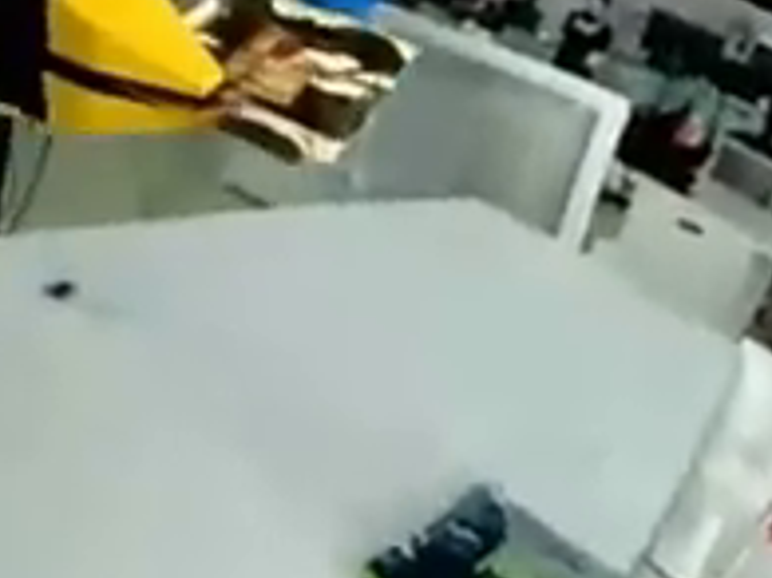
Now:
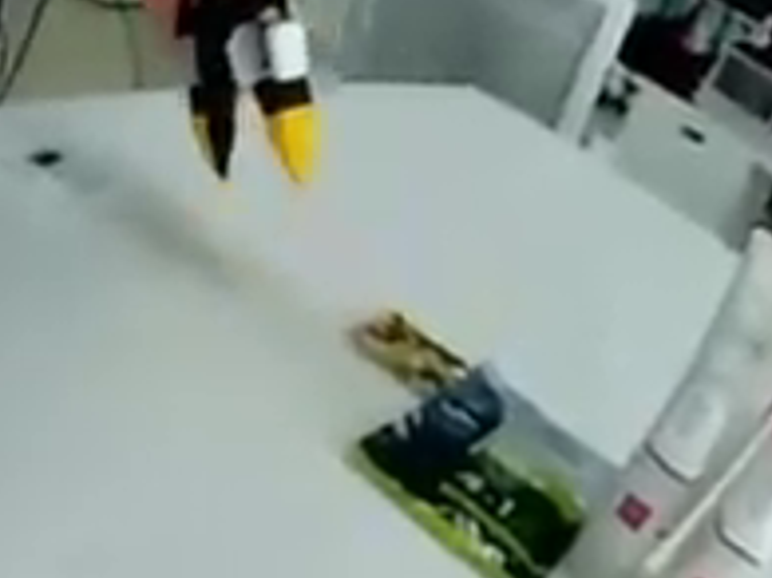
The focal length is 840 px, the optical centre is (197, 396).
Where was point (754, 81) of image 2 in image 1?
[750, 168]
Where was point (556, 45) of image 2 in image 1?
[554, 151]
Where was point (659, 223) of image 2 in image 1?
[653, 332]
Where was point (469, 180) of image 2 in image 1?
[470, 294]
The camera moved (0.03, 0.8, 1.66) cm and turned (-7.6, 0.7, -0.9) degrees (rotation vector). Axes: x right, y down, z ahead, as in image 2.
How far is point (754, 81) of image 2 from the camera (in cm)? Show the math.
Match in image 1: (750, 168)
Lens distortion: too large to triangulate
Estimated depth ≈ 270.4 cm
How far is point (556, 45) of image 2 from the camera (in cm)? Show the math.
Match in image 1: (554, 151)
Lens distortion: too large to triangulate
Estimated depth ≈ 110.9 cm
